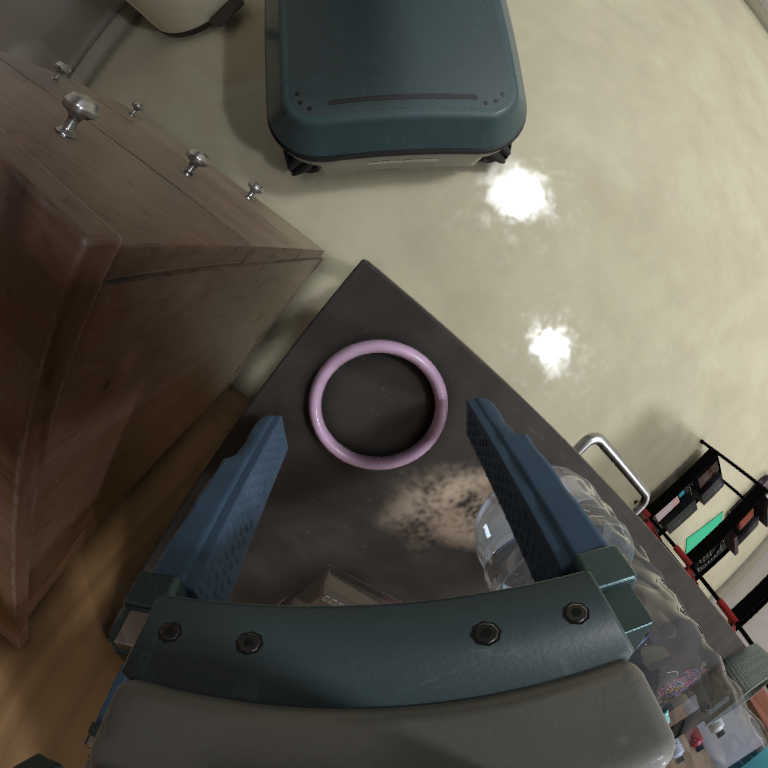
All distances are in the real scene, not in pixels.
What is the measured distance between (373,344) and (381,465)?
0.205 feet

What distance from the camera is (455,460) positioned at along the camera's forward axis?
0.657ft

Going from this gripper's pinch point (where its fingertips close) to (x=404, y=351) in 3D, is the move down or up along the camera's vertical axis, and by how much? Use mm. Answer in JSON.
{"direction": "up", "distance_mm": 33}

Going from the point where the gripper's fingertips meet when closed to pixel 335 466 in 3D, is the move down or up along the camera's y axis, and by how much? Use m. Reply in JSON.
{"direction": "down", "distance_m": 0.026}

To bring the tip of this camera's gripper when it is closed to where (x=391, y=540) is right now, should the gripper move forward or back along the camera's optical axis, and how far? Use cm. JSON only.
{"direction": "forward", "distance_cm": 5.1}

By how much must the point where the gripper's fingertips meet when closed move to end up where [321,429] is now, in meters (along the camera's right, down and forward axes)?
(-0.027, 0.004, 0.017)

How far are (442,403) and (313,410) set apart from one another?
2.43 inches

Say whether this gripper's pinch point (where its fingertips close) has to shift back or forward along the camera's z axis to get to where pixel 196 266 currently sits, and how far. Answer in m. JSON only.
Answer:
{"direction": "forward", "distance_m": 0.049}

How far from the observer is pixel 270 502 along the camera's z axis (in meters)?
0.207

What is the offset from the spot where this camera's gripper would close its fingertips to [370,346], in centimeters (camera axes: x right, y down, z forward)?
(-0.2, -3.5, 0.4)

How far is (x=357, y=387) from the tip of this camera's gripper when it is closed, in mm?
26

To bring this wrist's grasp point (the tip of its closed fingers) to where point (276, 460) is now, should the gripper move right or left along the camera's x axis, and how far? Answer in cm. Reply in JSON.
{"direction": "left", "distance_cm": 3.9}

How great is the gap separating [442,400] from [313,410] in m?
0.062

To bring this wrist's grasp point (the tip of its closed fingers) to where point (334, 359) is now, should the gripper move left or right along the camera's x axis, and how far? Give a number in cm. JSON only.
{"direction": "left", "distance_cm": 1.9}

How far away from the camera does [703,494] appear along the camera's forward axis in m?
0.956

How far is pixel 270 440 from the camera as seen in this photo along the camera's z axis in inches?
5.69

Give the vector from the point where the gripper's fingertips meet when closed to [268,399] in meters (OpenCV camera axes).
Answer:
(-0.054, -0.010, 0.019)

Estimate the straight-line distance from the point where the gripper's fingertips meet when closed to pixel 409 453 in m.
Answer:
0.034

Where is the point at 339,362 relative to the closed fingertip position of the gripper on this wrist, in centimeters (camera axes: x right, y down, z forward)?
(-1.6, -2.8, 0.6)

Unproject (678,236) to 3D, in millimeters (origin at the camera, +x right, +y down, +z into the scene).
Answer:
(836, -419, 802)
